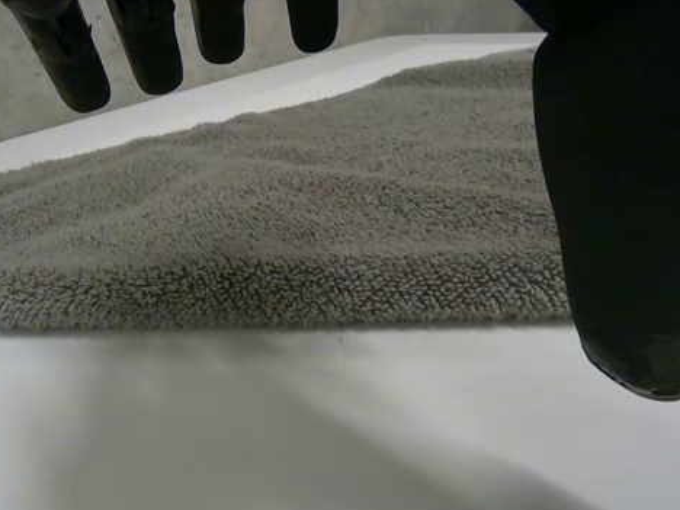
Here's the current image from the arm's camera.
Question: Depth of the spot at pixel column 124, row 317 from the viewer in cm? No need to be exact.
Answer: 24

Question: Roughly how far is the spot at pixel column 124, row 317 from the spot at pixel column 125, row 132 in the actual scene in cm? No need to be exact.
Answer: 39

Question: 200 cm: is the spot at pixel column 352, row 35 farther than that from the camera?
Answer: no

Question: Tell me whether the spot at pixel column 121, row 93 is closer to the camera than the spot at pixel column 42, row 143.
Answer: no

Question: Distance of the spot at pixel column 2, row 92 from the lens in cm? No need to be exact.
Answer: 59

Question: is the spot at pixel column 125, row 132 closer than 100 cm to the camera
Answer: yes

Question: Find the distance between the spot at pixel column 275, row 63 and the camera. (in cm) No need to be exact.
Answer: 80

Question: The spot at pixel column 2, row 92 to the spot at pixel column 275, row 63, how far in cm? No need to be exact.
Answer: 35

